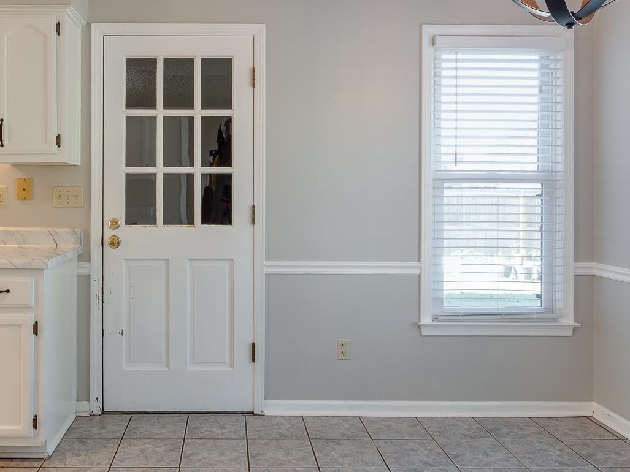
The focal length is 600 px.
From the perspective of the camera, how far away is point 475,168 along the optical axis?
11.2 feet

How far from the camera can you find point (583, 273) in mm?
3557

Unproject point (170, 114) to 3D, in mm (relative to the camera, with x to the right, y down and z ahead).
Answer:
(-782, -657, 3087)

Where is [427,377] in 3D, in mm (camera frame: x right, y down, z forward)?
(572, 753, 3460)

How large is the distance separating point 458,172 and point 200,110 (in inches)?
56.5

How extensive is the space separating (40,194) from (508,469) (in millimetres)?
2570

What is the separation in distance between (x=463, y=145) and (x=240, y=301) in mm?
1469

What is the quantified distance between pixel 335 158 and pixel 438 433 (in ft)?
4.86

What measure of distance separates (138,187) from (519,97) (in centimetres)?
211

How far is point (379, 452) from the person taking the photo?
2931 millimetres

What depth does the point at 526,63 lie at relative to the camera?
11.2 feet

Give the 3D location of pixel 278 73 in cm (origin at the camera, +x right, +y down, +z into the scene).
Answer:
(-21, -88, 318)

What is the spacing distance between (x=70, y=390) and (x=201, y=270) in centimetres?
92

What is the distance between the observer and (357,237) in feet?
11.0

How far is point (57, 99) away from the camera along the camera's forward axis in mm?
2668

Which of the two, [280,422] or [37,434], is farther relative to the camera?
[280,422]

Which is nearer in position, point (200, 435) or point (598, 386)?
point (200, 435)

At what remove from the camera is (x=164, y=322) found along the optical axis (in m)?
3.16

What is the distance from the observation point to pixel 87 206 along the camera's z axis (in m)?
3.03

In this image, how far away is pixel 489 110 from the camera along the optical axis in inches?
134

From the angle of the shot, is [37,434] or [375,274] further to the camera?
[375,274]
